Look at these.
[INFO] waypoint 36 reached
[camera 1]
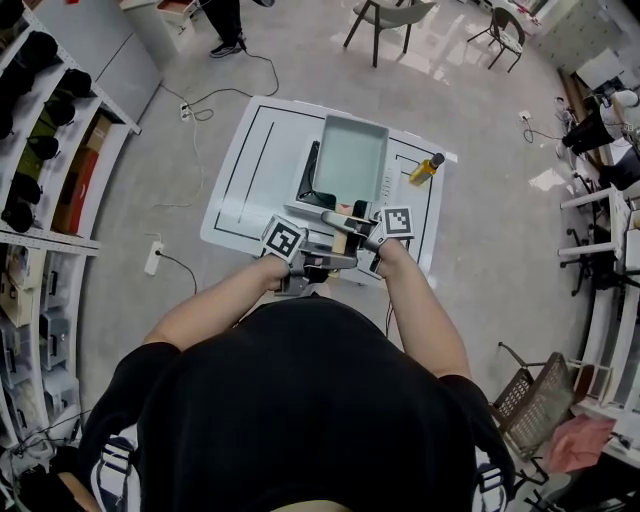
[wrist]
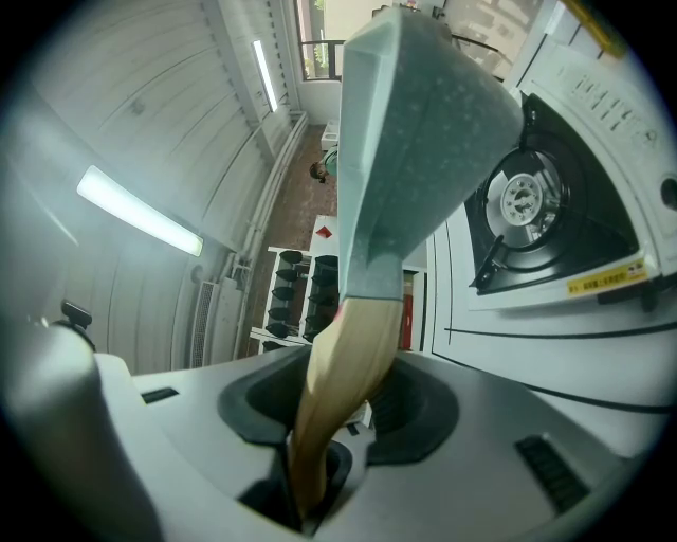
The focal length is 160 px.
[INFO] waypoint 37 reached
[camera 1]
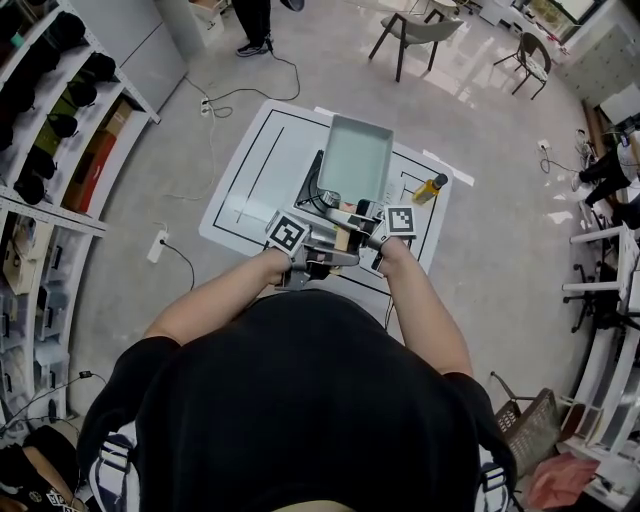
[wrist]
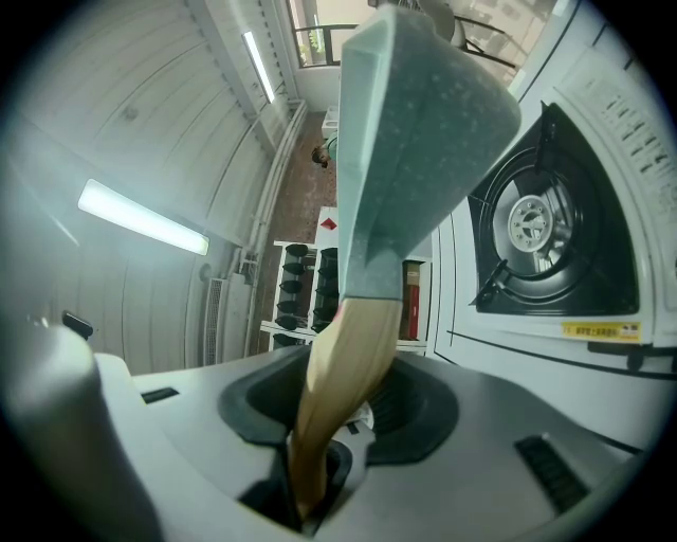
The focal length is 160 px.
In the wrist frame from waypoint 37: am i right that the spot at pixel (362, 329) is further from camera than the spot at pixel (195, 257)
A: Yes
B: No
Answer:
B
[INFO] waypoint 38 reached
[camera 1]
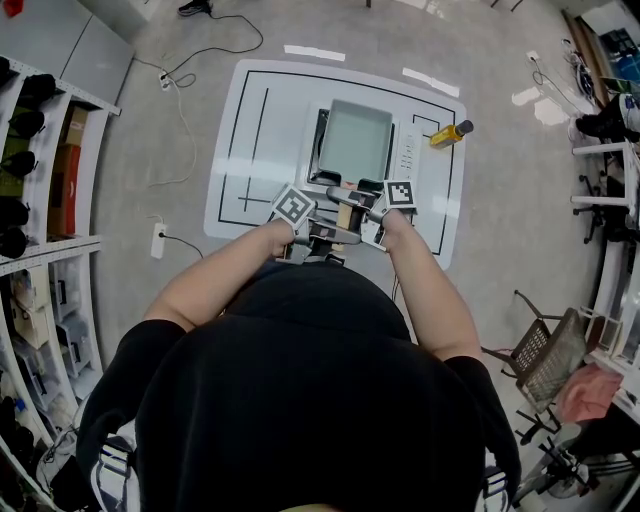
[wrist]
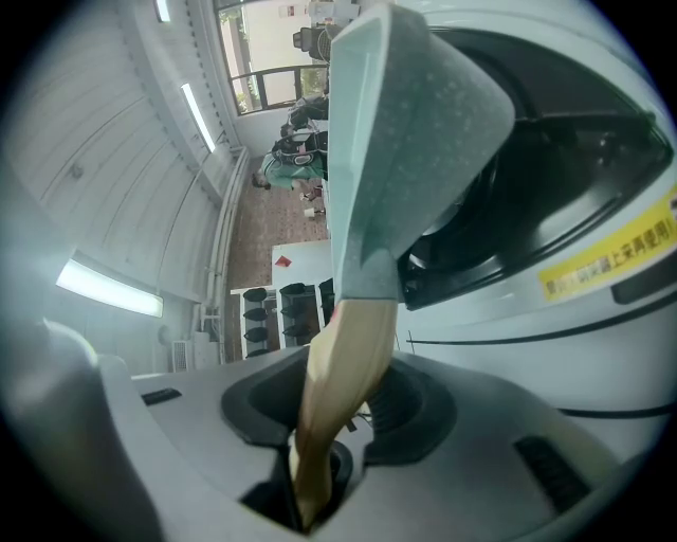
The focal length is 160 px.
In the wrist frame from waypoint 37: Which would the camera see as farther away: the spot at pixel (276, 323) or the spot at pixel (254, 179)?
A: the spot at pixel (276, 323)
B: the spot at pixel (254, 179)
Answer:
B
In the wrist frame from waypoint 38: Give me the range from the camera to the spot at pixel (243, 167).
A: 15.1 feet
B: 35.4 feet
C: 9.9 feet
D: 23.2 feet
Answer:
C
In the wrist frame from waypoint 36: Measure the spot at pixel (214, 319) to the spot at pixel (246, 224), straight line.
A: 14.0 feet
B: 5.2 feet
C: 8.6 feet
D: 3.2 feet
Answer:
B
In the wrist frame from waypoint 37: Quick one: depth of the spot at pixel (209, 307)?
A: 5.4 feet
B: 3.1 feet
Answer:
A
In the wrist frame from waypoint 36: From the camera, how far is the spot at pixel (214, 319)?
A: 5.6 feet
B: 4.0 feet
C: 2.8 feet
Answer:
A
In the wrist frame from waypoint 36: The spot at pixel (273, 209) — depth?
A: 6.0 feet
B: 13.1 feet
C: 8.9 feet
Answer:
C
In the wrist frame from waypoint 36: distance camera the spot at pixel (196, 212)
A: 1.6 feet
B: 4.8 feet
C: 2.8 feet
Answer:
B
